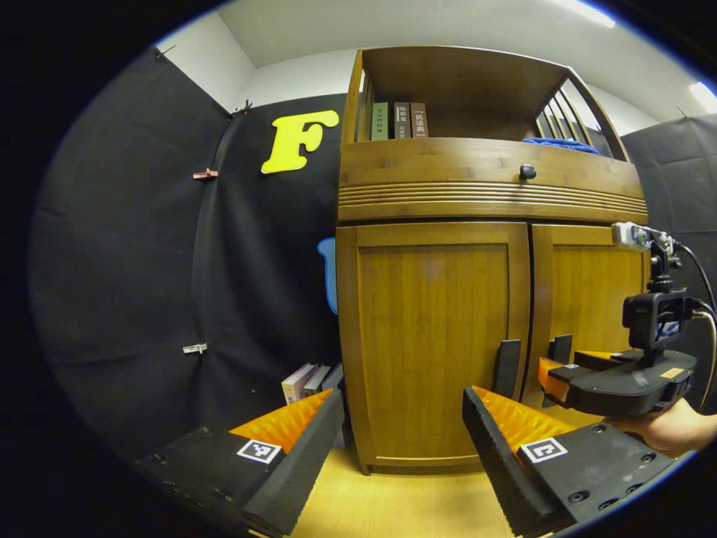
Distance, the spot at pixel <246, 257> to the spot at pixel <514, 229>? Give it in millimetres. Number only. 811
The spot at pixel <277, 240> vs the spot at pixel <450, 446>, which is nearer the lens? spot at pixel <450, 446>
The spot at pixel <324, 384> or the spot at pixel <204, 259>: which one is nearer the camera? spot at pixel <324, 384>
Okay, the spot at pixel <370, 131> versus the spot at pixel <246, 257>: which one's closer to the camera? spot at pixel <370, 131>
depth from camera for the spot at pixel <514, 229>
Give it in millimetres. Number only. 307
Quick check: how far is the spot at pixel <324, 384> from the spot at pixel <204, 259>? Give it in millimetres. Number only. 662
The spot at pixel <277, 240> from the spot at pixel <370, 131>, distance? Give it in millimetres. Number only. 487
